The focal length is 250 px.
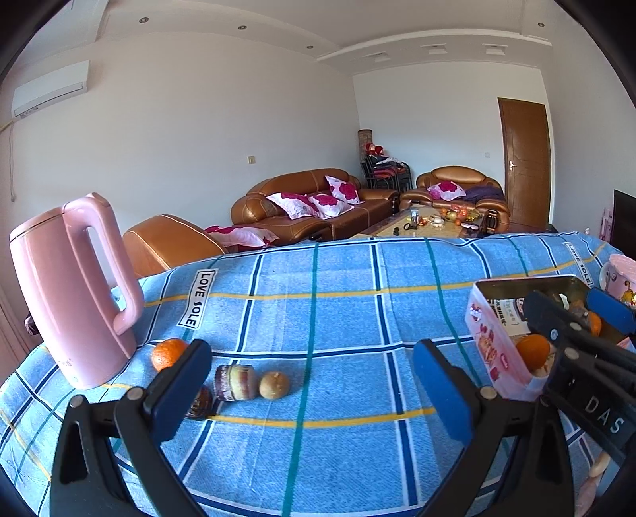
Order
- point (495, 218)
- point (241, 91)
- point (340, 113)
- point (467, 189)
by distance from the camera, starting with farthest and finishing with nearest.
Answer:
1. point (340, 113)
2. point (467, 189)
3. point (495, 218)
4. point (241, 91)

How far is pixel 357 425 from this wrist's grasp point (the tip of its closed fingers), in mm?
92

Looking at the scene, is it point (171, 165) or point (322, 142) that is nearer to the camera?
point (171, 165)

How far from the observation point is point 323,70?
2965 millimetres

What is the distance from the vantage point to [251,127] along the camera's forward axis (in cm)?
236.8

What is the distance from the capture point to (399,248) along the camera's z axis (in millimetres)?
312

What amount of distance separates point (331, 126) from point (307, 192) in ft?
5.141

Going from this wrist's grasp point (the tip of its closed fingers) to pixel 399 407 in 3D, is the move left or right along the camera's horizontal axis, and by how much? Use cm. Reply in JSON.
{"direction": "right", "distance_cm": 7.1}

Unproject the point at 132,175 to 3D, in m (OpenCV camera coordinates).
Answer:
(-1.525, -0.824, 1.553)

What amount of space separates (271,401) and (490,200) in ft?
11.105

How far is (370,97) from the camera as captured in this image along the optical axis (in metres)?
3.562

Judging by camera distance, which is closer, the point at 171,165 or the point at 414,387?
the point at 414,387

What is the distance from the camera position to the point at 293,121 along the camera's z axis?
2.793 meters

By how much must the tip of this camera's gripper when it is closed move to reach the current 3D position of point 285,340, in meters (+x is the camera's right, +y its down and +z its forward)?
(-0.027, 0.039, 0.123)

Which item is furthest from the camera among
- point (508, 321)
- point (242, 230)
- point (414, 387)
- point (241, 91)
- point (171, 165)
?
point (241, 91)

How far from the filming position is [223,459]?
0.437 feet

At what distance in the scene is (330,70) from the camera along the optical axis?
306.9cm

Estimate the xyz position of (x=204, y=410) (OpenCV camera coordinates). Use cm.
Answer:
(-8.9, 11.6, 16.6)

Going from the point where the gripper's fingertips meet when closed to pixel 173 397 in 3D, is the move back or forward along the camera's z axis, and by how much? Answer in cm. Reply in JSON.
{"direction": "back", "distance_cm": 6.5}

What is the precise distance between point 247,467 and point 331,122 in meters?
4.095

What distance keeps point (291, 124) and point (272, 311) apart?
3.193 meters

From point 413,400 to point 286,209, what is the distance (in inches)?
85.54

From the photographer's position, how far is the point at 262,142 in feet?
8.270

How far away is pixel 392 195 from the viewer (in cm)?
317.4

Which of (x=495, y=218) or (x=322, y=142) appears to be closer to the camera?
(x=495, y=218)

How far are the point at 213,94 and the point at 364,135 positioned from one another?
2931 millimetres

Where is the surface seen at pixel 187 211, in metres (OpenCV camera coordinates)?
(-1.176, -0.576, 2.049)
